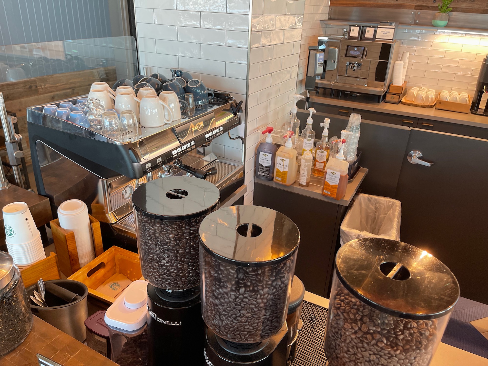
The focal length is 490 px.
Work out how far the plastic bin liner at (x=371, y=219) is from the camera's viewpoint. [cm]
248
Work out how far the wooden crate at (x=107, y=270) is from the camera's viewpoint. [cm]
167
Work out how far the surface at (x=362, y=17) is from the camera's viewpoint. [cm]
339
Work out how far the orange-capped pump bottle at (x=336, y=175) is from the camera's viewpoint. [cm]
212
Work out how far the surface at (x=71, y=223) is from the camera's viewpoint. [cm]
157
Work out how far the surface at (x=150, y=273) is from the camera's viewpoint. [cm]
118
The surface at (x=474, y=295) is how far from the camera, in cm?
261
